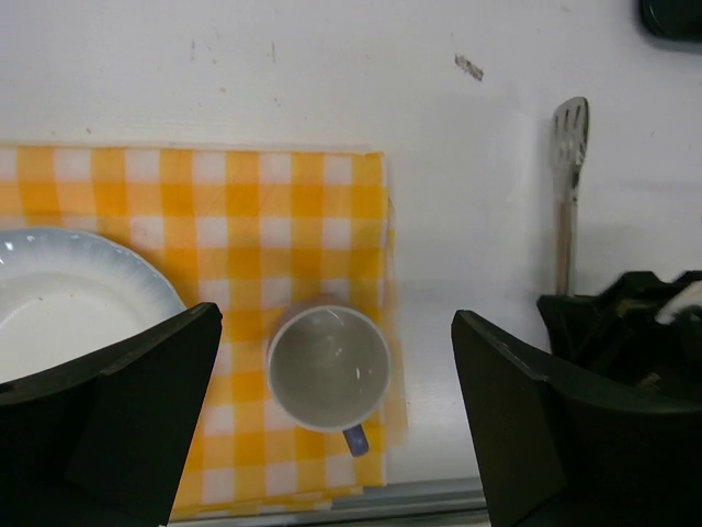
Operator: What is the depth value of the cup at column 329, row 368?
Robot: 342 mm
Operator: Quick check: how far is the cup at column 329, row 368 from the surface at column 276, row 411?
Robot: 65 mm
Operator: Judge whether the surface at column 415, row 189 lies more than 200 mm away from the camera.
Robot: yes
Operator: Which would the camera see as farther away: the surface at column 276, row 411 or the surface at column 38, row 507?
Robot: the surface at column 276, row 411
Operator: how far away is the surface at column 507, row 372 from the camera in this shot
Robot: 100 mm
Operator: I'm trying to figure out if the surface at column 193, row 180 or the surface at column 409, row 260 is closer to the camera. Which?
Robot: the surface at column 193, row 180
Operator: What's the depth to the surface at column 34, row 24?
Robot: 321 mm
